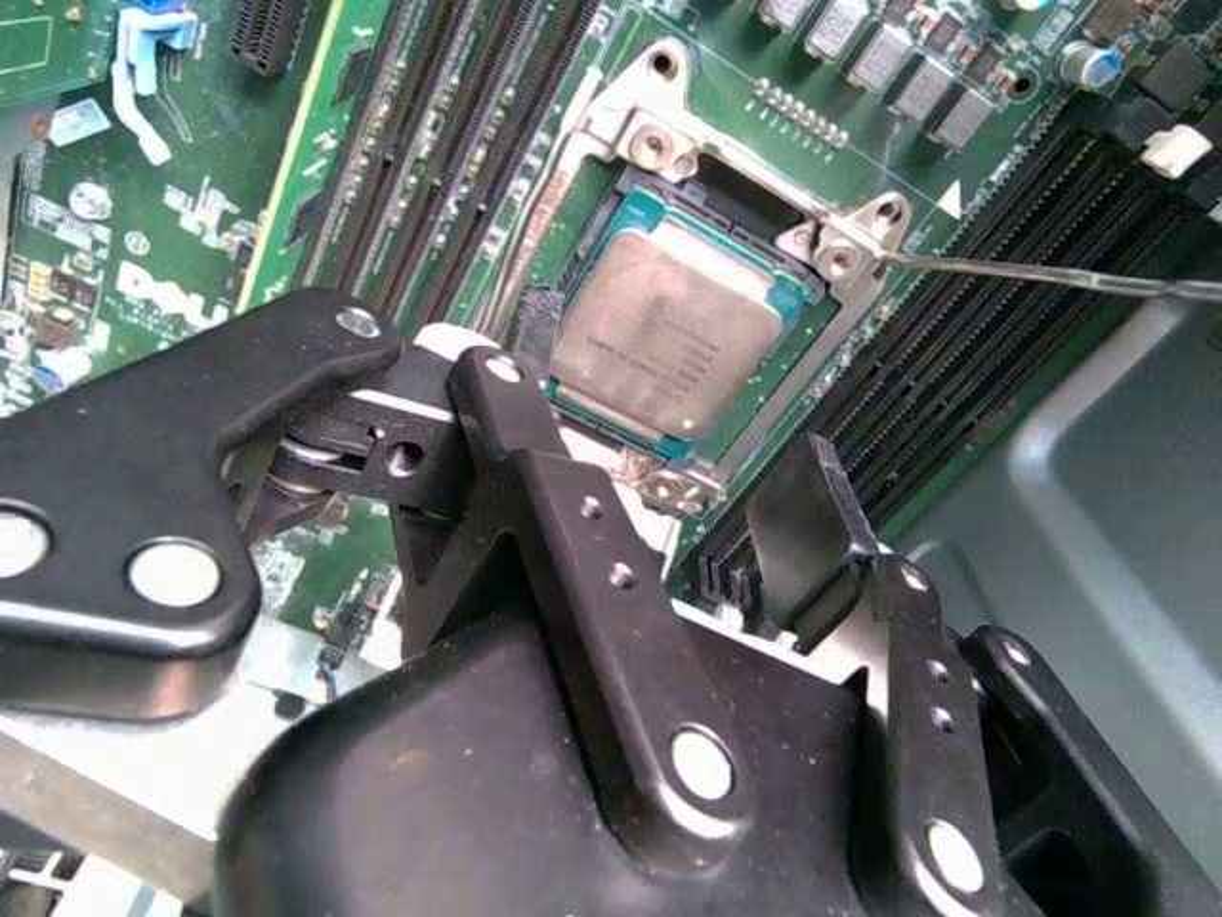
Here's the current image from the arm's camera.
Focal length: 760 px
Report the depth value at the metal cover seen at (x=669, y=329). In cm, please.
16.4
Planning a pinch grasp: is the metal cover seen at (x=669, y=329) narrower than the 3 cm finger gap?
No
